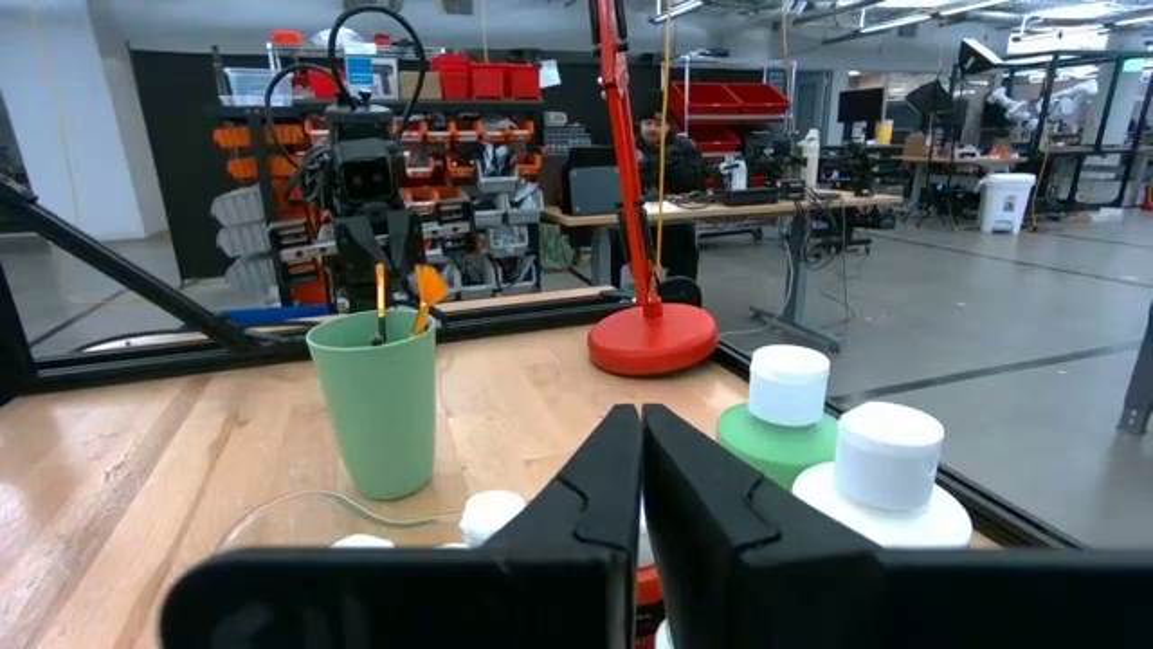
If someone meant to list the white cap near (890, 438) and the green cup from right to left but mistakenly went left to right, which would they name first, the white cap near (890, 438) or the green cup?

The green cup

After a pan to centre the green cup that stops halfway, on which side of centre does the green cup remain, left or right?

Left

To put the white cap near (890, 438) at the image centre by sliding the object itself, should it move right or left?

Left

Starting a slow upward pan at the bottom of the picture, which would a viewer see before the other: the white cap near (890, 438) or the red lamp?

The white cap

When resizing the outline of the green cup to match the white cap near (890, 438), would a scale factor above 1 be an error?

Yes

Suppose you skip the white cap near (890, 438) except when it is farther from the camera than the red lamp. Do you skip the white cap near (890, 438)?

Yes

